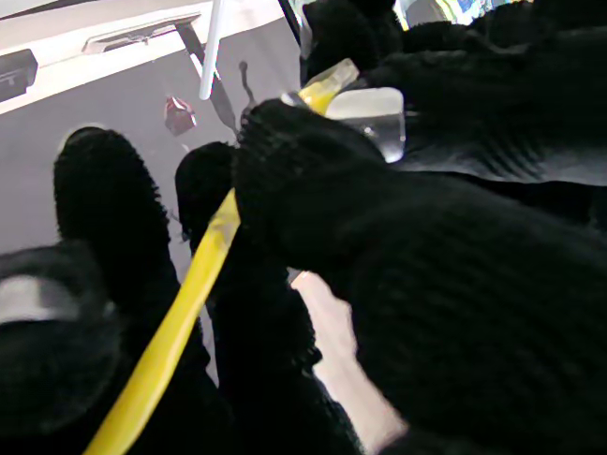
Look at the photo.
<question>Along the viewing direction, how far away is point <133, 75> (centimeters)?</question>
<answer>69.1</answer>
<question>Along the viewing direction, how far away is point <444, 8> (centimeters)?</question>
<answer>203.9</answer>
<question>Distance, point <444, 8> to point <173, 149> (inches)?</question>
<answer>64.7</answer>
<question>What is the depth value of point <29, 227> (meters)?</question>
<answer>0.546</answer>
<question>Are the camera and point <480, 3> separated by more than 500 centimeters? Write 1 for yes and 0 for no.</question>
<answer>0</answer>
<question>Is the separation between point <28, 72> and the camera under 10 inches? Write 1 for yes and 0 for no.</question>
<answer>0</answer>
